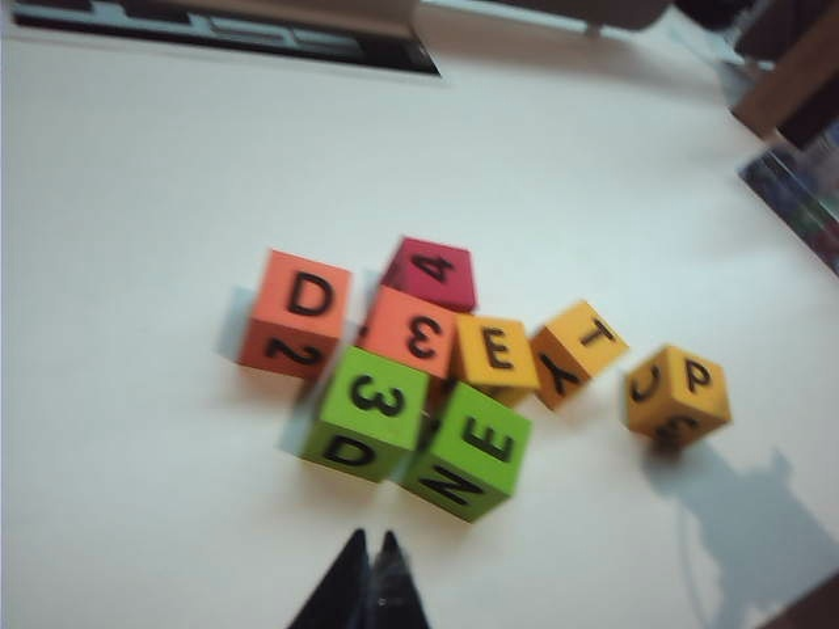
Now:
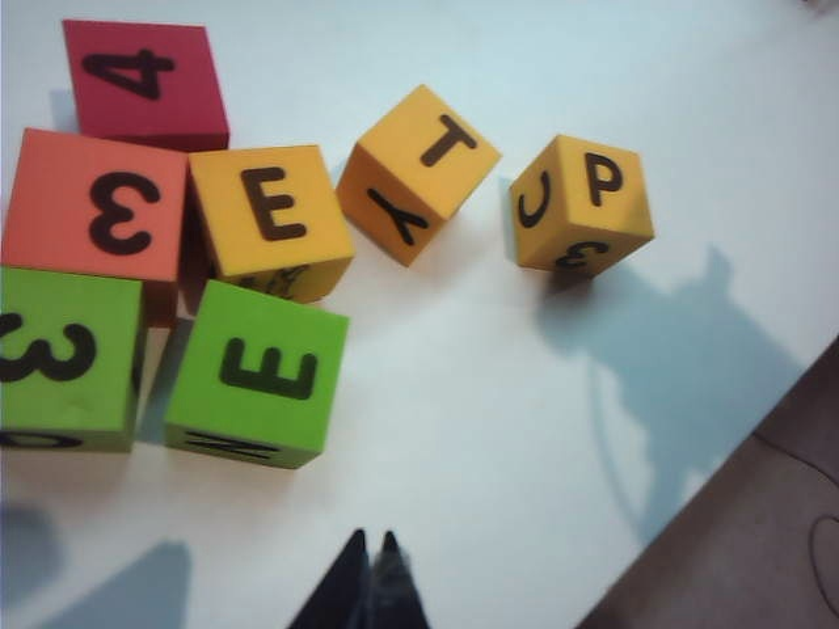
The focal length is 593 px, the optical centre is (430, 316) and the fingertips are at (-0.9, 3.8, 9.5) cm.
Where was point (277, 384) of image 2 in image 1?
[491, 449]
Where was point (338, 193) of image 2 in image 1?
[530, 351]
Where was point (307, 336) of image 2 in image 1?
[509, 426]
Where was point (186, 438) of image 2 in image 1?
[428, 474]
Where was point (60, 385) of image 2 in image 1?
[386, 418]
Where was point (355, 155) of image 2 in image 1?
[542, 332]
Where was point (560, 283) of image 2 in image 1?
[657, 447]
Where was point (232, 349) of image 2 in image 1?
[468, 422]
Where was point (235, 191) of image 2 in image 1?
[478, 337]
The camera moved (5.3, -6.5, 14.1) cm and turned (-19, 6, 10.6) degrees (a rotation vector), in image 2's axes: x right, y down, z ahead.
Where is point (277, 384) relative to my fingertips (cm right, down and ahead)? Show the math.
In image 1: (491, 449)
Lens distortion: small
Corrected for the turn = (491, 449) rotated by (19, -6, -10.6) degrees = (433, 243)
Parallax in x = 433 - 277 = 156 px
Pixels from centre = 433 - 430 = 3 px
Depth = (focal length * move right - pixels from centre * move ahead) / parallax = (593 * 5.3 - 3 * 14.1) / 156 = (3142.9 - 42.3) / 156 = 3100.6 / 156 = 19.9 cm
Right of the camera = (x - centre x) * depth / focal length = (277 - 430) * 19.9 / 593 = -5.1 cm
Down from the camera = (y - centre y) * depth / focal length = (384 - 316) * 19.9 / 593 = 2.3 cm
Offset = (right, down, depth) - fingertips = (-5.1, 2.3, 19.9) - (-0.9, 3.8, 9.5) = (-4.2, -1.5, 10.4) cm
Between the fingers? no
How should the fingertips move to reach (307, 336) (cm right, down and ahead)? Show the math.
In image 1: (509, 426)
Lens distortion: small
Corrected for the turn = (509, 426) rotated by (19, -6, -10.6) degrees = (447, 218)
Parallax in x = 447 - 307 = 140 px
Pixels from centre = 447 - 430 = 17 px
Depth = (focal length * move right - pixels from centre * move ahead) / parallax = (593 * 5.3 - 17 * 14.1) / 140 = (3142.9 - 239.7) / 140 = 2903.2 / 140 = 20.7 cm
Right of the camera = (x - centre x) * depth / focal length = (307 - 430) * 20.7 / 593 = -4.3 cm
Down from the camera = (y - centre y) * depth / focal length = (336 - 316) * 20.7 / 593 = 0.7 cm
Offset = (right, down, depth) - fingertips = (-4.3, 0.7, 20.7) - (-0.9, 3.8, 9.5) = (-3.4, -3.1, 11.2) cm
Between the fingers? no
